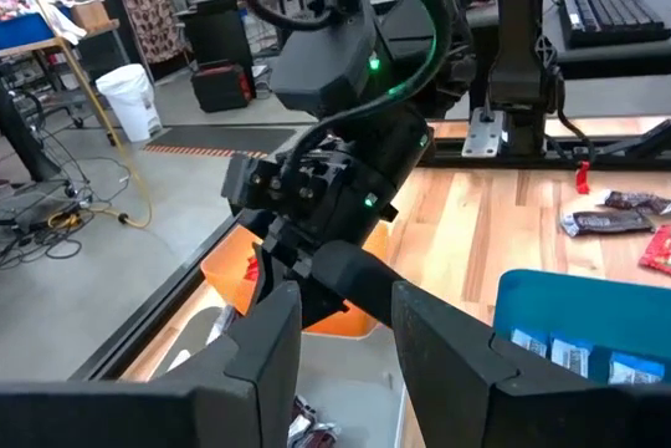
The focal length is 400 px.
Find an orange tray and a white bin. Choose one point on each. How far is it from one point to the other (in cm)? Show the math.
Orange tray: at (225, 263), depth ≈ 47.7 cm
White bin: at (123, 85), depth ≈ 360.0 cm
Difference in the image plane ≈ 206.1 cm
Depth difference = 360.0 - 47.7 = 312.3 cm
Total distance = √(difference in the image plane² + depth difference²) = √(206.1² + 312.3²) = 374.2 cm
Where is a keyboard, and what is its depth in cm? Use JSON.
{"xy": [600, 23], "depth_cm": 79.1}
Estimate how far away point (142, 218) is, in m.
2.658
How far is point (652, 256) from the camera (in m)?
0.405
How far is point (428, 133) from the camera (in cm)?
28.5
